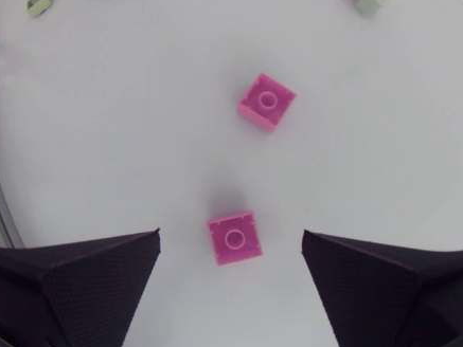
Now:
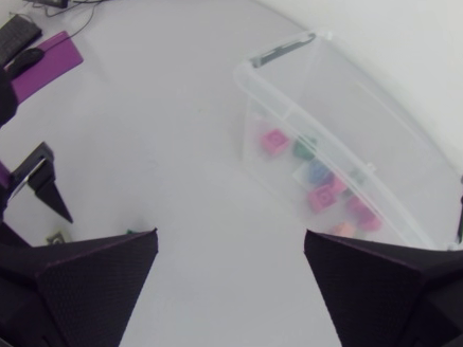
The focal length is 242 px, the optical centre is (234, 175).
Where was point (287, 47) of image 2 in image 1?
out of view
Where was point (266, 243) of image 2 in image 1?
out of view
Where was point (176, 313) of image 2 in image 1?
[131, 29]
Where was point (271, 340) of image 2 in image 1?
[252, 66]
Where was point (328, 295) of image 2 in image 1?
on the gripper
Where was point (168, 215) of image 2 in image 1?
out of view
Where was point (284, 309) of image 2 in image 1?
[274, 33]
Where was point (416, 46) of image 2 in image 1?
out of view
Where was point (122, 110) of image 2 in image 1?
out of view
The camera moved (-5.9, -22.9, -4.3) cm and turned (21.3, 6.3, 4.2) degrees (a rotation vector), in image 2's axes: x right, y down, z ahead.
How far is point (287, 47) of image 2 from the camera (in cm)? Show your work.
Same point in image 1: out of view, so can't triangulate
Depth by eye ≈ 25.2 cm
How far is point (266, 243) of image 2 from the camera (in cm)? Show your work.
Same point in image 1: out of view, so can't triangulate
Depth by eye ≈ 31.3 cm
